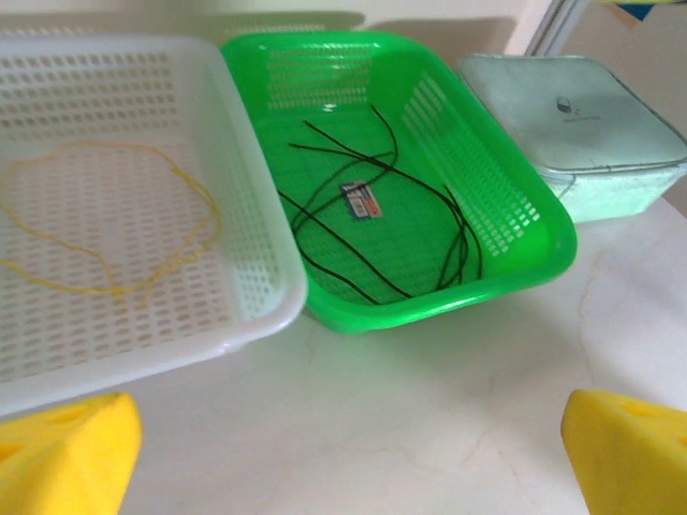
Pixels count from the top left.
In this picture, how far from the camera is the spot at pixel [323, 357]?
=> 0.364 m
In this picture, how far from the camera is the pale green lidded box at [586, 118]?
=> 0.506 m
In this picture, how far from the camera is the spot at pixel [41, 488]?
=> 0.067 m
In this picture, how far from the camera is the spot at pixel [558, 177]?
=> 0.432 m
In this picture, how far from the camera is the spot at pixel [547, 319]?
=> 0.429 m
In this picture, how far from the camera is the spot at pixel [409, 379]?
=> 0.366 m
